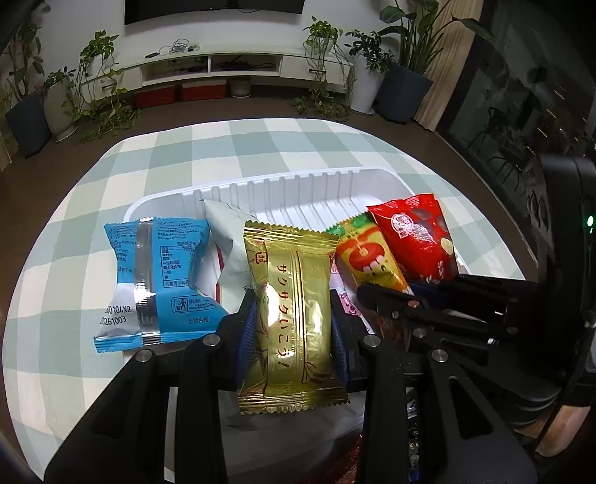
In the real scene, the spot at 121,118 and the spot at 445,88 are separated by 111.6 in, point to point.
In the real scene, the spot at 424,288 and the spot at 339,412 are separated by 4.4 in, point to point.
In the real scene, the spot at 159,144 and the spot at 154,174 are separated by 2.8 in, point to point.
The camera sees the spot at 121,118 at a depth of 43.8 in.
